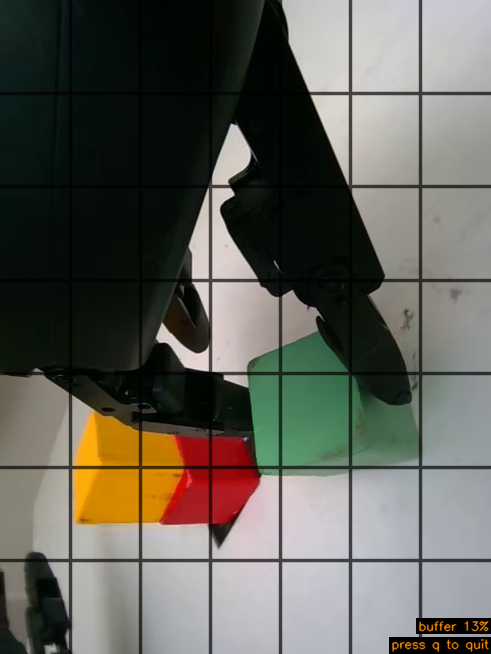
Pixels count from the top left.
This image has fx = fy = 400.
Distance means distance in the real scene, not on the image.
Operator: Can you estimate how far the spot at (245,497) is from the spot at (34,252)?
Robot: 22.3 cm
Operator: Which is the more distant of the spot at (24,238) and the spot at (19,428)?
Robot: The spot at (19,428)
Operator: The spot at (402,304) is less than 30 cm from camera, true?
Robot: Yes
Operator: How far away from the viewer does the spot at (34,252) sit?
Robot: 6.8 cm
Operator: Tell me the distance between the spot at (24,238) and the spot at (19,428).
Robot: 98.4 cm
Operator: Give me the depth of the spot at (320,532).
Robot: 20.2 cm
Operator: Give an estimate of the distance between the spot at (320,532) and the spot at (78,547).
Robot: 48.0 cm
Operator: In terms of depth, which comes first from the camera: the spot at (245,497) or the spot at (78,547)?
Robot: The spot at (245,497)
